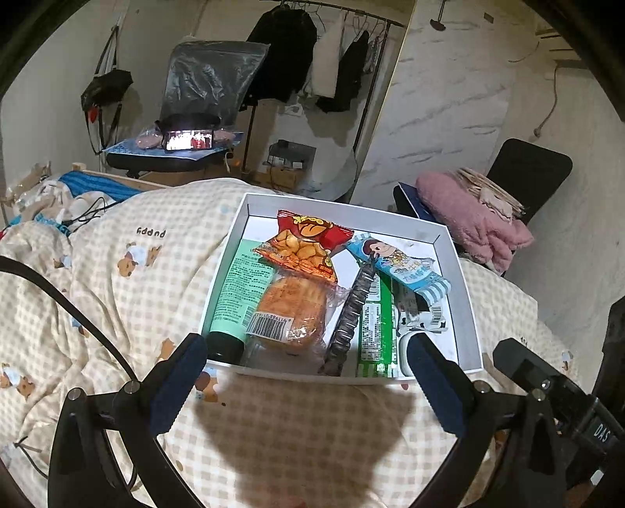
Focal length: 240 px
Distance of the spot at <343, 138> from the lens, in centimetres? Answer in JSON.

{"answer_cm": 146.2}

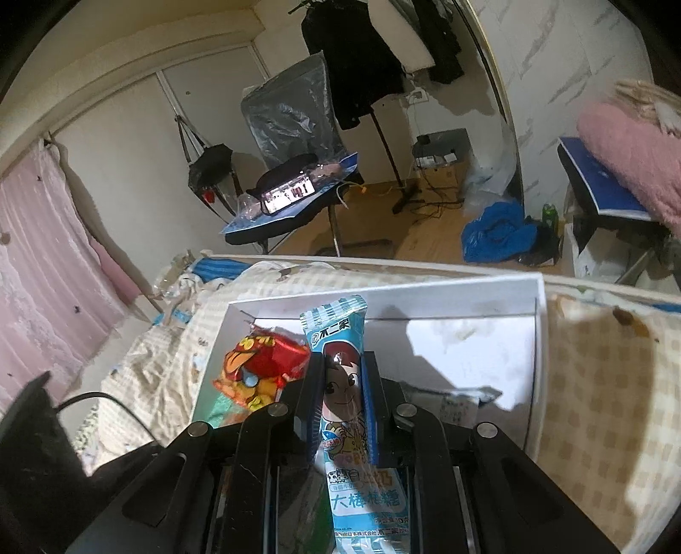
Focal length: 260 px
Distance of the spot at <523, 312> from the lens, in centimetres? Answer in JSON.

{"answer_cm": 11.0}

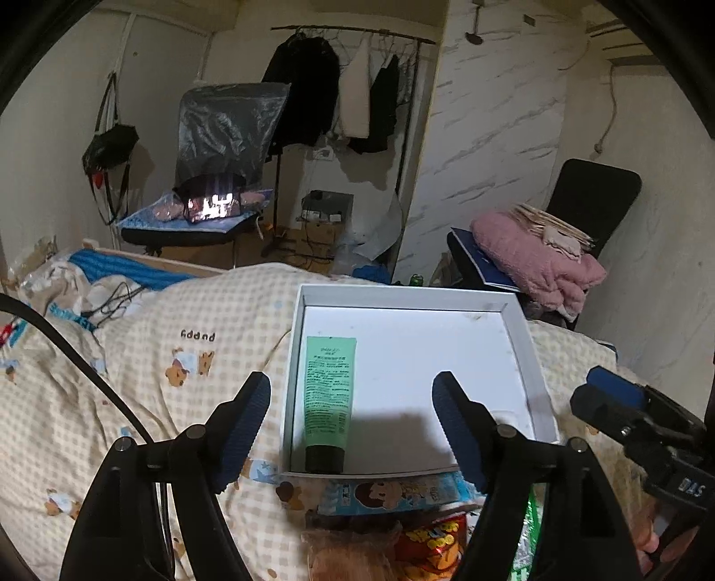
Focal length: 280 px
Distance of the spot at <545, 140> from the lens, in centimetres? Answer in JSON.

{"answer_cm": 85.1}

